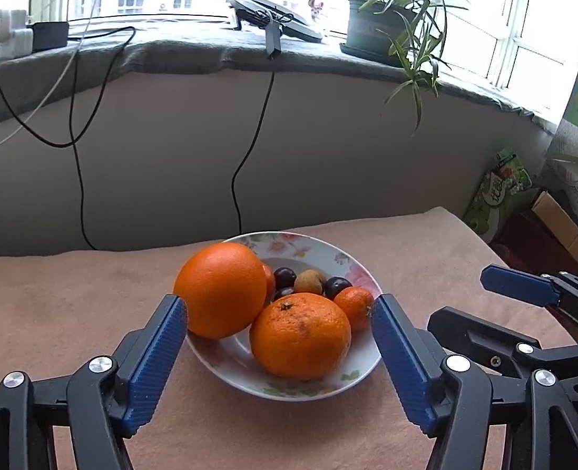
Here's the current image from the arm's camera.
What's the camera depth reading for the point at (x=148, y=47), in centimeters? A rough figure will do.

32cm or so.

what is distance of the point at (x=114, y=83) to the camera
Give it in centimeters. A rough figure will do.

It's roughly 32cm from the lens.

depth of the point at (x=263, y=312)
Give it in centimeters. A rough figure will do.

It's roughly 23cm from the lens.

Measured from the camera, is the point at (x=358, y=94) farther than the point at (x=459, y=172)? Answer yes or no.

no

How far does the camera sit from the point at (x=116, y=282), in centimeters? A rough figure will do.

About 28cm from the camera.

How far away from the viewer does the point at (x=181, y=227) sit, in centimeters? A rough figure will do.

Roughly 49cm from the viewpoint.

